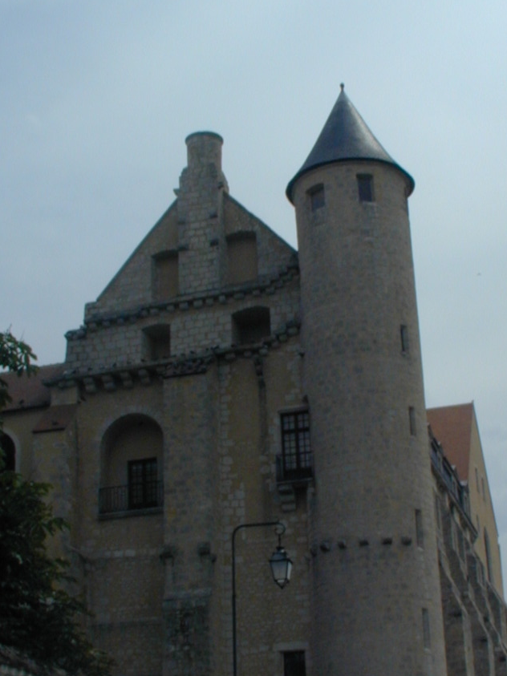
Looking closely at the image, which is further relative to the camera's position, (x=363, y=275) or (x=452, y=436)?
(x=452, y=436)

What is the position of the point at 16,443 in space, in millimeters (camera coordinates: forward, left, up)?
(38239, 7816, -3492)

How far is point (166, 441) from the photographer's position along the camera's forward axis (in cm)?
3518

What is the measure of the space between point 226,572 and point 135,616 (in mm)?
3188

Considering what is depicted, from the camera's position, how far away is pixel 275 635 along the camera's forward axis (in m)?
32.4

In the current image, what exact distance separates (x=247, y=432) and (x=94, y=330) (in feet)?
23.1

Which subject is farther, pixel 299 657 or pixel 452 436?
pixel 452 436

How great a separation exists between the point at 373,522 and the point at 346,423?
3.00 meters

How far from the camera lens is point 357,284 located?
1361 inches

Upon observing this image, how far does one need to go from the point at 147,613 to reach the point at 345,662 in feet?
21.5

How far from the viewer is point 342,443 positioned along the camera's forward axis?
109 feet

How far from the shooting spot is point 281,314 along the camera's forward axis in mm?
36538

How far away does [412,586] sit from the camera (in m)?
31.7

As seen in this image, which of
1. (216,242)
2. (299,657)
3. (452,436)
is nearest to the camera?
(299,657)

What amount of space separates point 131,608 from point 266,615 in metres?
4.49

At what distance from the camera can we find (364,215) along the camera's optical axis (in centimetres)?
3534

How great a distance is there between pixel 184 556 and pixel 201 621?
6.91 ft

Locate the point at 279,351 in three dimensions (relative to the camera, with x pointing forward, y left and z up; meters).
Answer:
(35.66, -0.80, -0.42)

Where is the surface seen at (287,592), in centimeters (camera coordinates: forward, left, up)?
(3293, -97, -726)

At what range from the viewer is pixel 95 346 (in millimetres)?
38490

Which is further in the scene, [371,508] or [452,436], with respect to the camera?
[452,436]

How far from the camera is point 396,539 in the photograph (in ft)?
105

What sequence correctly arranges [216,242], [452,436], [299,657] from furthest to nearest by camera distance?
1. [452,436]
2. [216,242]
3. [299,657]
